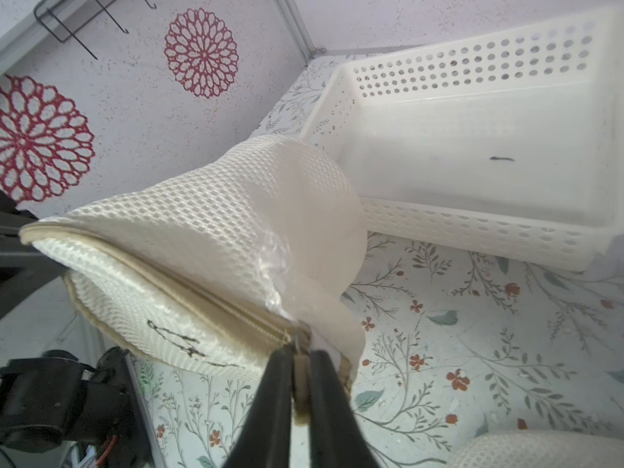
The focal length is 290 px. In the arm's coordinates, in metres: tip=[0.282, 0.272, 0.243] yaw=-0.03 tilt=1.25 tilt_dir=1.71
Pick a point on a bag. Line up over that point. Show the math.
Bag: pixel (210, 227)
Spot straight below the gripper: (301, 368)
Gap right in the picture ≈ -0.029 m
Gap up in the picture ≈ 0.048 m
Picture right, in the arm's axes = (cos(yaw), sin(yaw)) = (cos(-0.03), sin(-0.03)) = (1.000, -0.030)
Picture up, in the arm's axes = (-sin(yaw), cos(yaw)) = (0.030, 1.000)
Move = gap right * picture right + gap up * picture up = -0.029 * (1.000, -0.030) + 0.048 * (0.030, 1.000) = (-0.028, 0.049) m
Goal = tip + move = (0.282, 0.272) + (-0.028, 0.049) = (0.254, 0.321) m
Length of the move = sqrt((-0.028)^2 + 0.049^2) = 0.056 m
Lined up before moving (within 0.02 m)? 0.056 >= 0.02, so no
